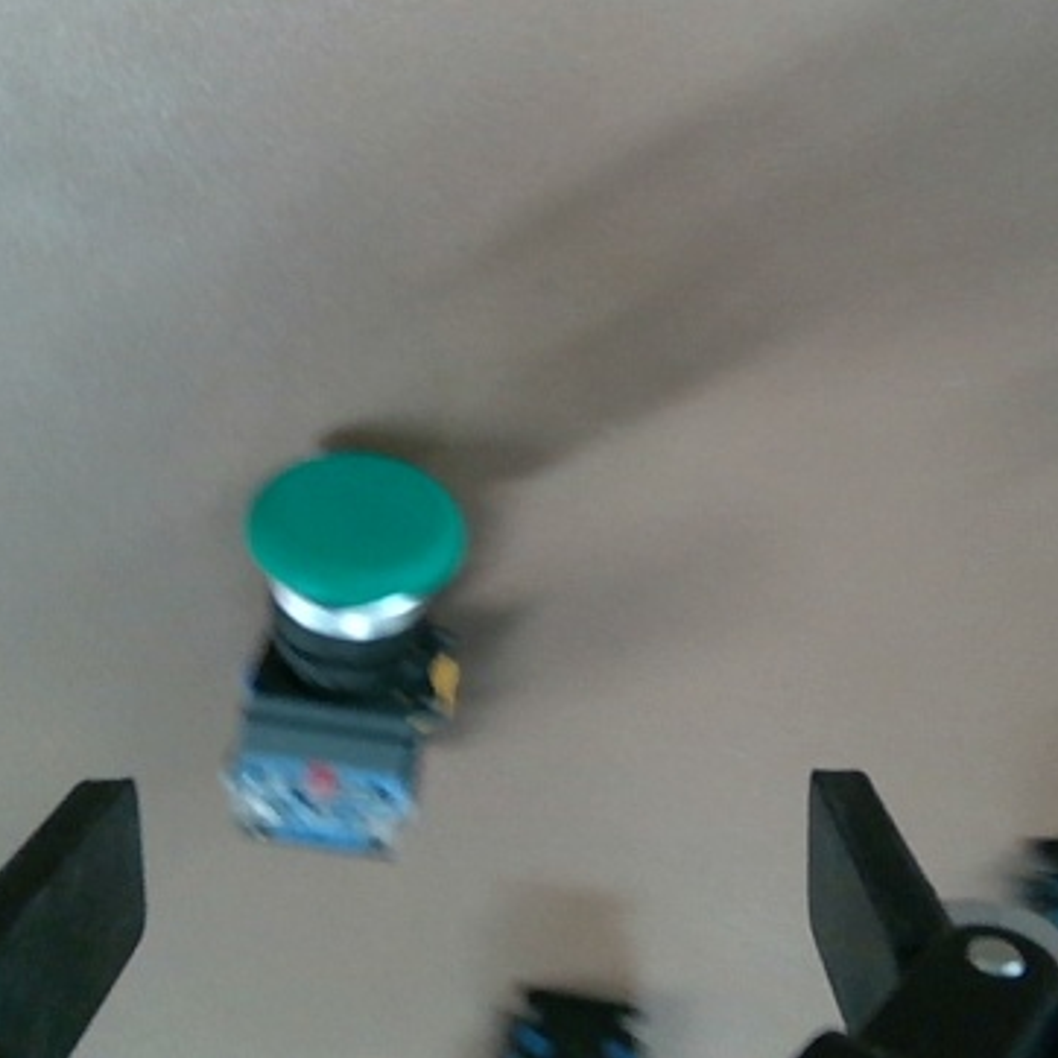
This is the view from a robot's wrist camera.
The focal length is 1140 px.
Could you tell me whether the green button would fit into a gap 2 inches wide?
Yep
